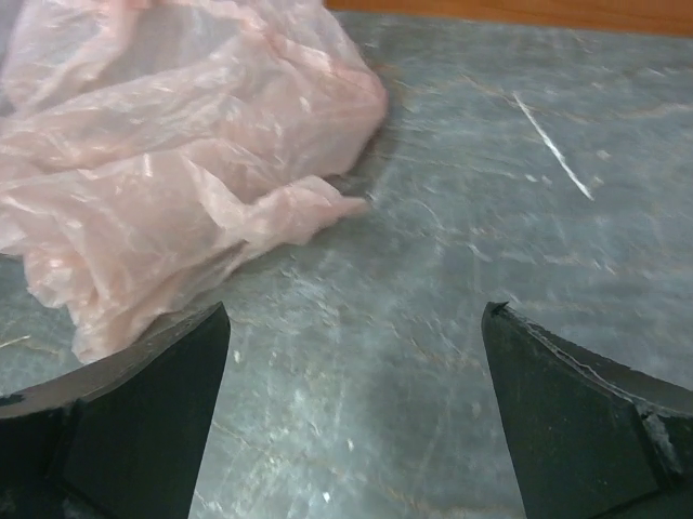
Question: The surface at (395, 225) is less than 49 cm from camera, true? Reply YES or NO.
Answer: YES.

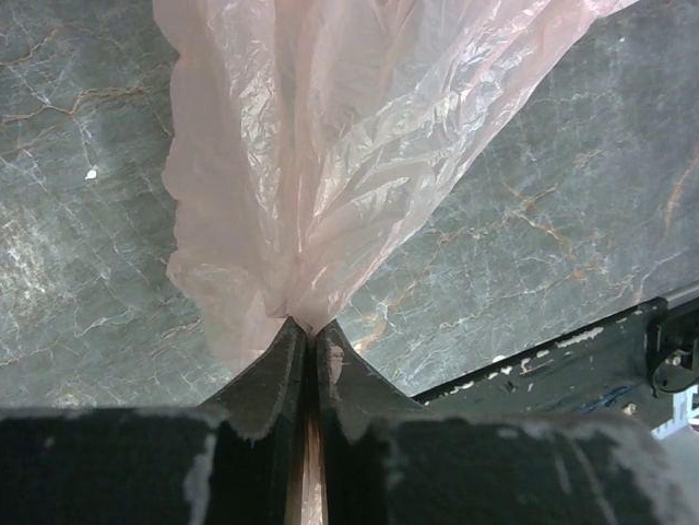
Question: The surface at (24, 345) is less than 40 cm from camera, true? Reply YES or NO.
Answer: YES.

